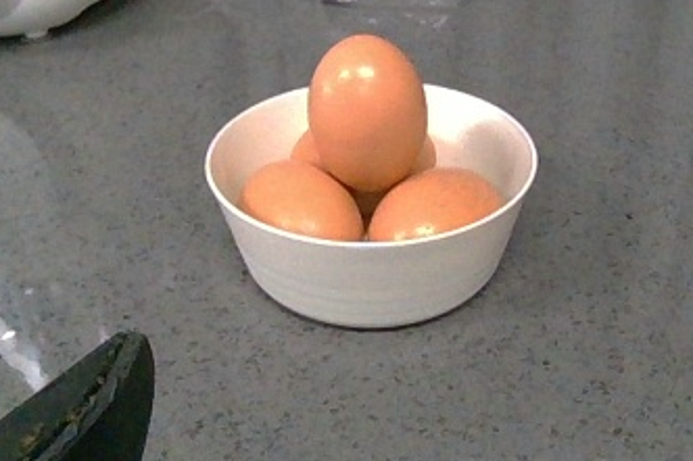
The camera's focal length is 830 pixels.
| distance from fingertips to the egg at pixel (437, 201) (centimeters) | 18 |
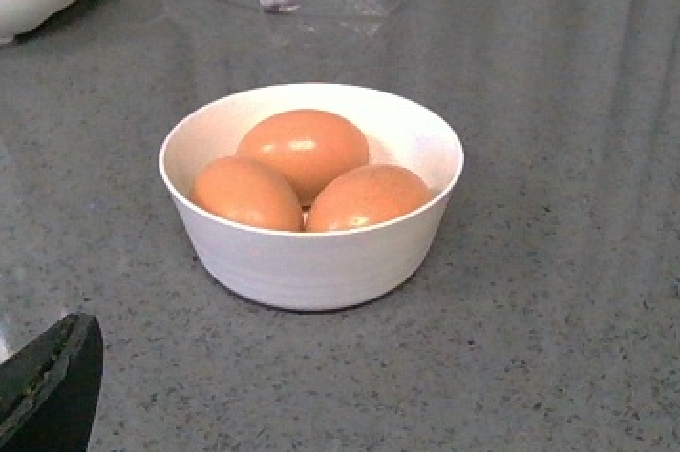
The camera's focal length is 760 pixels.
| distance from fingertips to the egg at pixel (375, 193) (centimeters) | 18 |
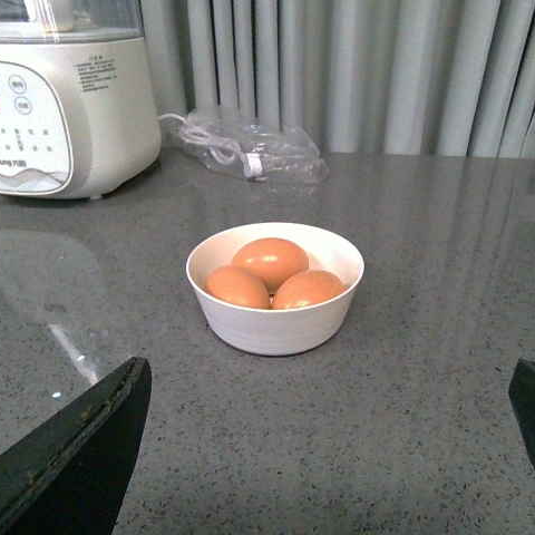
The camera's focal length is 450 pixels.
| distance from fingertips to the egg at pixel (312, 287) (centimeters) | 18 |
